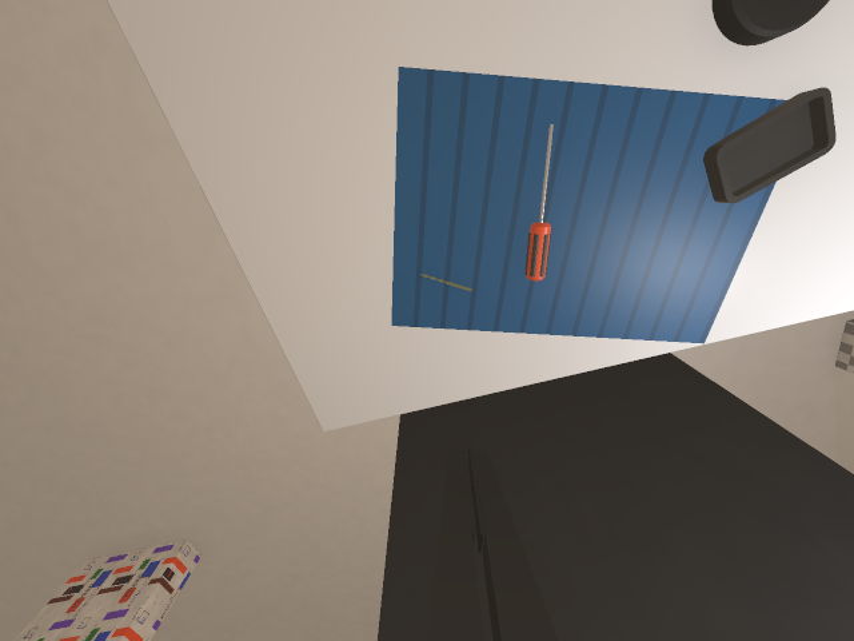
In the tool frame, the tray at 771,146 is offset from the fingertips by 31.0 cm to the right, 10.3 cm up and 28.1 cm forward.
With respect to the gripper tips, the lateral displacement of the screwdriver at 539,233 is 9.5 cm to the right.
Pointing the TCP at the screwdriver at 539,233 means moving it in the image up.
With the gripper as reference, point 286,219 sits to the left.
